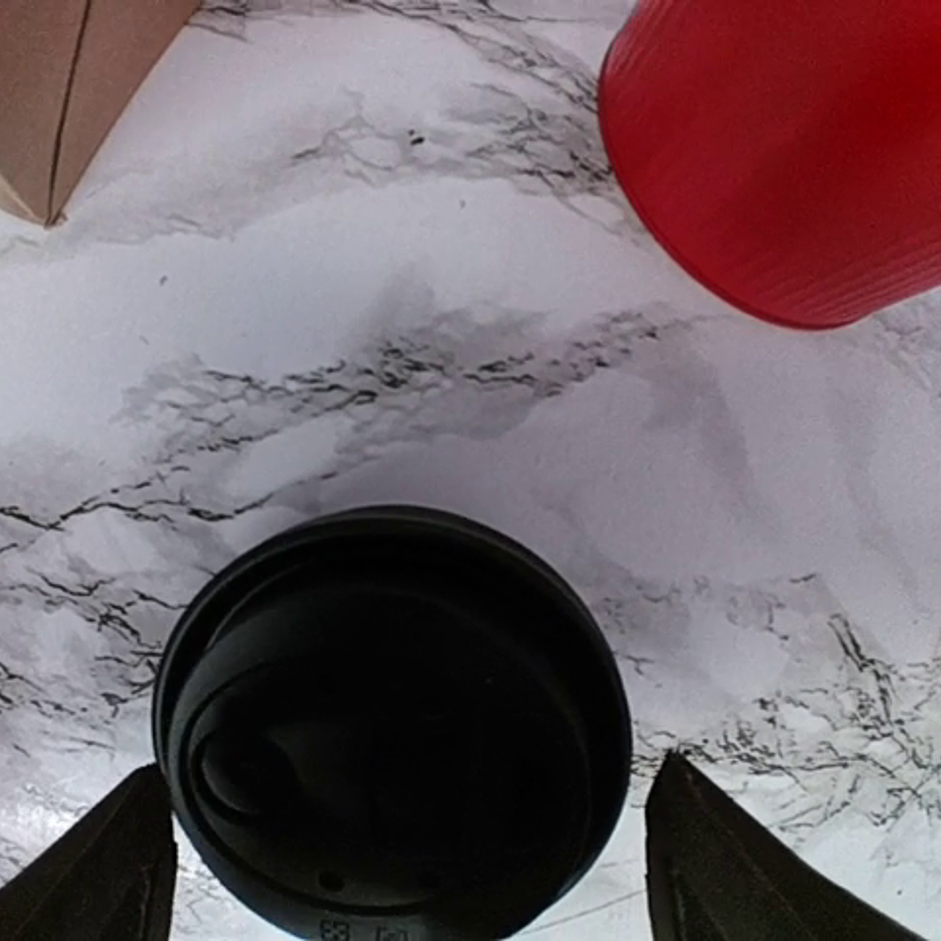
How does the arm need to move the fingertips, in the gripper frame, to reach the black lid? I need it in millimetres.
left: 3 mm, up: 18 mm, forward: 4 mm
Please say if the cup near (832, 157) is on the left or right of the tool.
1. right
2. left
1
Is the cup near (832, 157) higher or lower than the gripper's aim point in the wrist camera, and by what distance?
1. up: 95 mm
2. down: 95 mm
1
Determine the axial distance between the fingertips and the cup near (832, 157).
1. 46 mm
2. 28 mm
1
